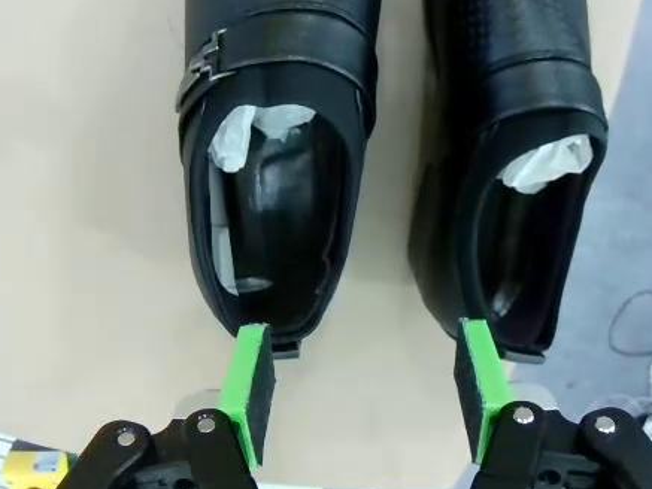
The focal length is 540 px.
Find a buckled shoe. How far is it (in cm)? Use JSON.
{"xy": [278, 54], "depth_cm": 18.0}
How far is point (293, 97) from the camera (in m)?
0.178
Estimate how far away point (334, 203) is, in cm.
23.2
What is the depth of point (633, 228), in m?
1.431
